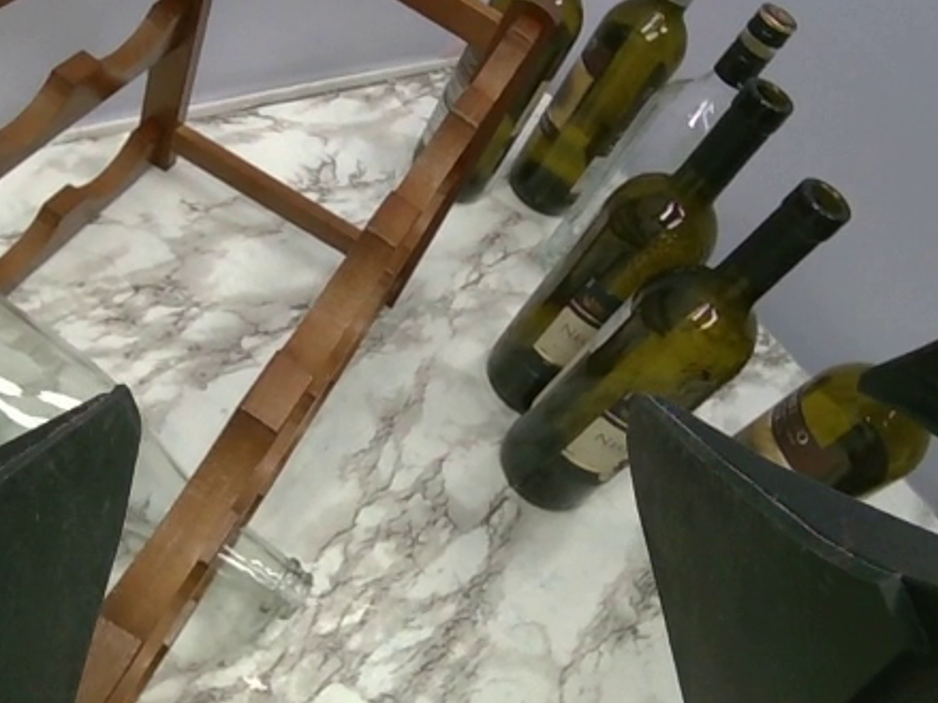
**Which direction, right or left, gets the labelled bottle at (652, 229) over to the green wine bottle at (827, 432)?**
right

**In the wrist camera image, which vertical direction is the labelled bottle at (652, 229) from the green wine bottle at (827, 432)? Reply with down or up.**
up

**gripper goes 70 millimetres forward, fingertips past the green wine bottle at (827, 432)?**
No.

